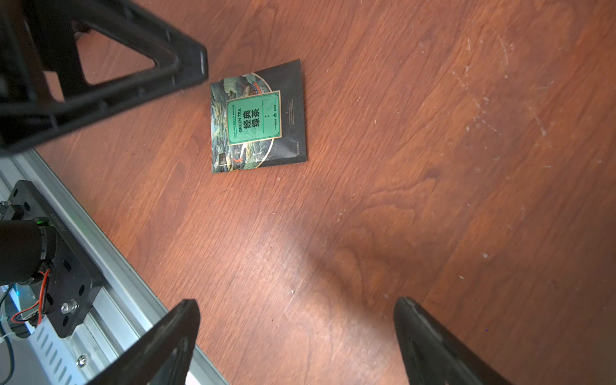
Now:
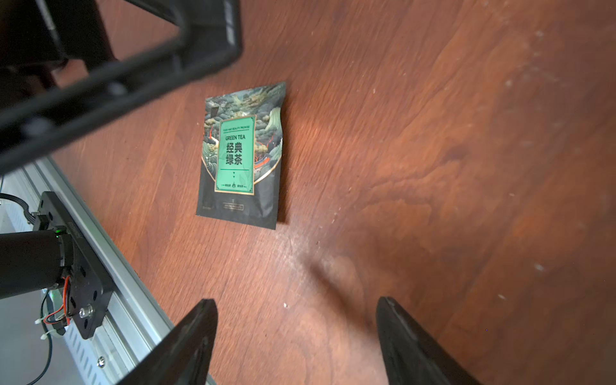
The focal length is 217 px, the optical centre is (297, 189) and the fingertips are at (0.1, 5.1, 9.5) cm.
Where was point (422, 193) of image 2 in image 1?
[408, 201]
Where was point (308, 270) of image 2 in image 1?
[315, 260]
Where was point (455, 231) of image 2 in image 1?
[431, 230]
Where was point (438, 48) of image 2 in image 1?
[422, 98]
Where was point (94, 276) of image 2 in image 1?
[83, 269]
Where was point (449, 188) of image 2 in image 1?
[427, 198]
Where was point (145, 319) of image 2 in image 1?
[140, 312]
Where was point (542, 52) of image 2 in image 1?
[487, 111]
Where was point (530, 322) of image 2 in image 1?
[479, 294]
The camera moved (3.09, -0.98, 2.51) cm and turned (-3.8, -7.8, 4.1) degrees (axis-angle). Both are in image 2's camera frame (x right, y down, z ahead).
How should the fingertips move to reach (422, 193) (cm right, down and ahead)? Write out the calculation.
Same point in image 1: (408, 201)
Lens distortion: small
With the camera's turn undone = (408, 201) rotated by (3.8, 7.8, -4.1) degrees = (448, 177)
Disparity in x = 448 − 422 = 26 px
Pixels from centre = 448 − 297 = 151 px
Depth = (focal length × move right − pixels from centre × move ahead) / disparity = (217 × 3.09 − 151 × 2.51) / 26 = (670.53 − 379.01) / 26 = 291.52 / 26 = 11.2 cm
Right of the camera = (x − centre x) × depth / focal length = (422 − 297) × 11.2 / 217 = 6.5 cm
Down from the camera = (y − centre y) × depth / focal length = (193 − 189) × 11.2 / 217 = 0.2 cm
Offset = (right, down, depth) − fingertips = (6.5, 0.2, 11.2) − (0.1, 5.1, 9.5) = (6.4, -4.9, 1.7) cm
Is that point where the fingertips would close? no
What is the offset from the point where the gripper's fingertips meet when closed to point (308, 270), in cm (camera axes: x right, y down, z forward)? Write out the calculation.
Same point in image 1: (315, 260)
Lens distortion: small
With the camera's turn undone = (315, 260) rotated by (3.8, 7.8, -4.1) degrees = (349, 243)
Disparity in x = 349 − 308 = 41 px
Pixels from centre = 349 − 297 = 52 px
Depth = (focal length × move right − pixels from centre × move ahead) / disparity = (217 × 3.09 − 52 × 2.51) / 41 = (670.53 − 130.52) / 41 = 540.01 / 41 = 13.2 cm
Right of the camera ≈ 0.7 cm
Down from the camera ≈ 4.6 cm
Offset = (right, down, depth) − fingertips = (0.7, 4.6, 13.2) − (0.1, 5.1, 9.5) = (0.6, -0.5, 3.7) cm
Is that point where the fingertips would close? no
